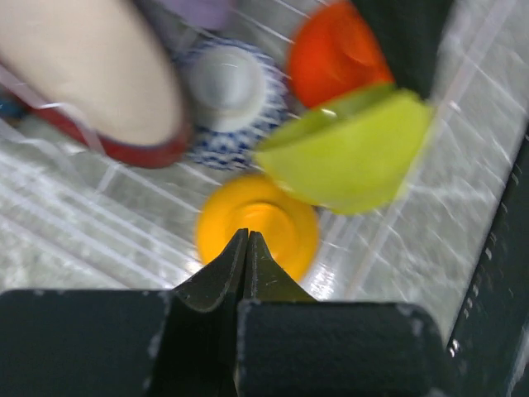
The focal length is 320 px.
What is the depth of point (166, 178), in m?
0.317
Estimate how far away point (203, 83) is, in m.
0.244
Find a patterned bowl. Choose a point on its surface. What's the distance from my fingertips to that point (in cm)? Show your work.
Where the fingertips would meet: at (250, 239), depth ≈ 14.9 cm
Patterned bowl: at (237, 91), depth ≈ 24.9 cm
Forward = object depth − fingertip depth = 24.9 − 14.9 = 10.0 cm
Right of the fingertips ≈ -1.4 cm
Down from the fingertips ≈ -10.2 cm
Straight-line distance = √(forward² + right² + down²) = √(10.0² + (-1.4)² + (-10.2)²) = 14.4 cm
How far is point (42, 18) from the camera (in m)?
0.192
